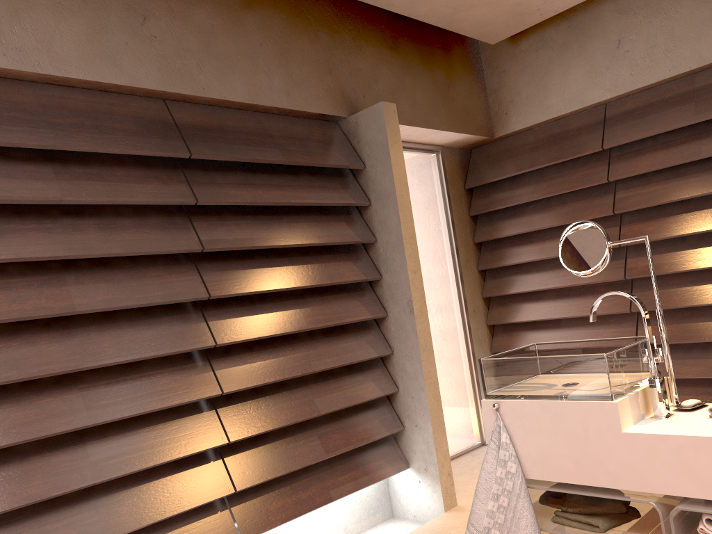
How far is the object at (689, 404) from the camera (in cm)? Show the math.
Edge pixels: (670, 409), (705, 402)
Real size ≈ 9.8 cm
Apparent size = √((705 − 670)² + (409 − 402)²) = 36 px
Focal length ≈ 620 px
Distance = focal length × real size / apparent size = 620 × 9.8 / 36 = 168.8 cm
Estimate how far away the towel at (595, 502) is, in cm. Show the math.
Edge pixels: (562, 502), (627, 510)
Real size ≈ 19.4 cm
Apparent size = √((627 − 562)² + (510 − 502)²) = 65 px
Distance = focal length × real size / apparent size = 620 × 19.4 / 65 = 185.0 cm
